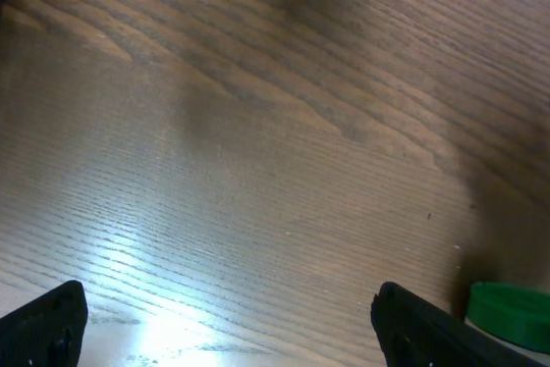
Input: tool tip to the green lid near [508, 309], distance please
[cm] Number only.
Output: 23.9
